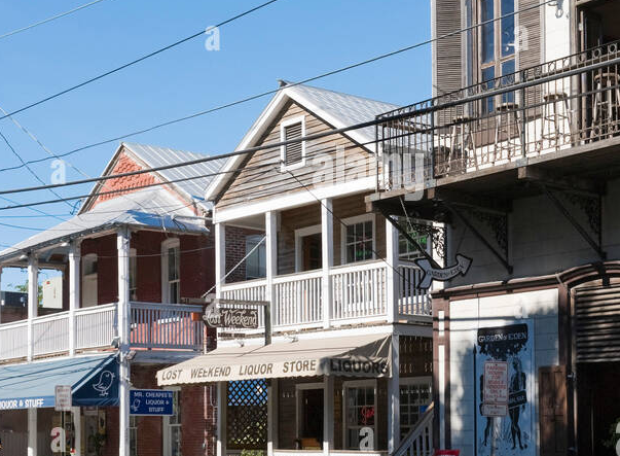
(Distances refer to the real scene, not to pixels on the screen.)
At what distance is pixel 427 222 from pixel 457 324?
1597mm

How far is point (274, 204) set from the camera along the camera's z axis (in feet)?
89.0

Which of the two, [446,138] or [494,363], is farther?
[446,138]

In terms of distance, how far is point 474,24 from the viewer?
19177mm

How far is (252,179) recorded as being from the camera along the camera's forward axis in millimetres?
27938

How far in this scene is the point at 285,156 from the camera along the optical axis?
27168mm

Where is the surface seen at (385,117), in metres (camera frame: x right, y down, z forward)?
(1.05, -1.54, 18.21)

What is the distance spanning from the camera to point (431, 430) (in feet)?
68.8

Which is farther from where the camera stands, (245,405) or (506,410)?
(245,405)

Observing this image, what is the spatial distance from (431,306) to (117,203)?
12.7 metres

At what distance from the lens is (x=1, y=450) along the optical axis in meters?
36.5

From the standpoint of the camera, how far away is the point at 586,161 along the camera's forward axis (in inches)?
634

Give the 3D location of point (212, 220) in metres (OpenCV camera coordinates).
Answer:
(-2.25, -0.17, 30.16)

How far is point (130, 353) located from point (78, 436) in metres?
5.20

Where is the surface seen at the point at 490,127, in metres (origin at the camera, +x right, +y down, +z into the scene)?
(2.56, -1.42, 18.30)

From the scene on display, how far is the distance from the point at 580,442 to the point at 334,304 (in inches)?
340

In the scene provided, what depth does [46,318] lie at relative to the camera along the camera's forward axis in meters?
33.0

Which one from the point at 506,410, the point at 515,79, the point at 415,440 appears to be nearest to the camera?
the point at 506,410

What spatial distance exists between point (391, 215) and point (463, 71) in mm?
2391

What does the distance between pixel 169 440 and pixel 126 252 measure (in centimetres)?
503

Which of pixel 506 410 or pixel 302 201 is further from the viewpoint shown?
pixel 302 201

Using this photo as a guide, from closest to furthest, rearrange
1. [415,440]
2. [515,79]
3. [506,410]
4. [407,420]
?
[506,410] → [515,79] → [415,440] → [407,420]

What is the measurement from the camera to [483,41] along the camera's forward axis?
18986 mm
